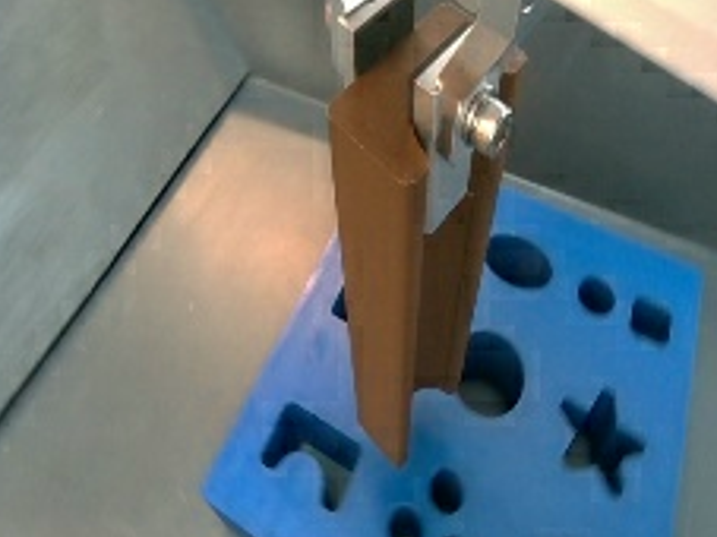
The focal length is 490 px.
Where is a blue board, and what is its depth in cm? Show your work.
Pixel: (529, 525)
Endpoints: (247, 407), (680, 456)
Apparent size = sqrt((680 - 247)**2 + (456 - 407)**2) = 436 px
Actual size ~ 24.2 cm
Distance from the camera = focal length * actual size / apparent size = 490 * 24.2 / 436 = 27.2 cm
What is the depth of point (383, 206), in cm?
12.6
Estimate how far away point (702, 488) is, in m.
0.304
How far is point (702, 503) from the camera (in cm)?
30.0
